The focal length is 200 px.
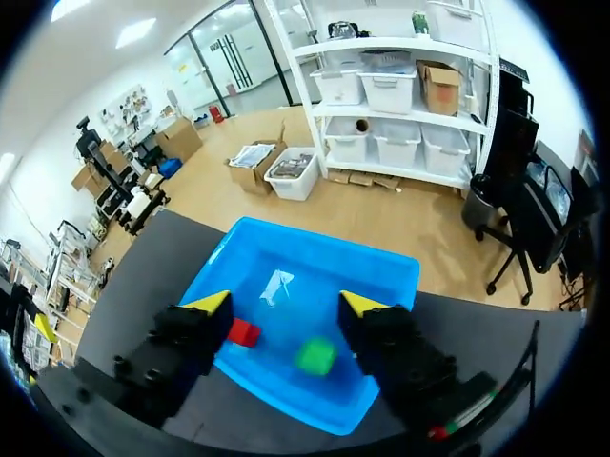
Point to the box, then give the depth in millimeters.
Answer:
(400,271), 169 millimeters

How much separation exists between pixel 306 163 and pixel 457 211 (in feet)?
3.673

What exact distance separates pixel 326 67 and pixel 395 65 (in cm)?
50.8

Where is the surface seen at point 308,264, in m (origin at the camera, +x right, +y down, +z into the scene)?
(0.020, 0.055, 0.261)

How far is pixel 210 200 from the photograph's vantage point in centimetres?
175.2

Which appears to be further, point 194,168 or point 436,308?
point 194,168

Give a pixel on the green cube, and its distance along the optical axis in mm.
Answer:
[315,357], 167 mm

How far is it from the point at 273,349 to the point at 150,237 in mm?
433

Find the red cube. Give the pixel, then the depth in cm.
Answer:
[243, 331], 19.8 cm

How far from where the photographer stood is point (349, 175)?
1.384 m

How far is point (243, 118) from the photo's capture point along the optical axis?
122.26 inches

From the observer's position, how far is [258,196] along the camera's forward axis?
157.0cm

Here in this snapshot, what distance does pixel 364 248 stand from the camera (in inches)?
7.15

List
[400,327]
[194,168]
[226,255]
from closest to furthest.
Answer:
[400,327]
[226,255]
[194,168]

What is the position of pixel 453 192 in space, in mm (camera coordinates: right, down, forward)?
(1086, -200, 1043)

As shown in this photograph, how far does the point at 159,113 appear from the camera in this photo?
10.310 feet

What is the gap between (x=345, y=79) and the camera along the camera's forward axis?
87.1 centimetres

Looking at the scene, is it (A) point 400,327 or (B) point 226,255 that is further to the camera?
(B) point 226,255

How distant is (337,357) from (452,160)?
1211 millimetres

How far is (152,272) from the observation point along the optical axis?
34.6 centimetres
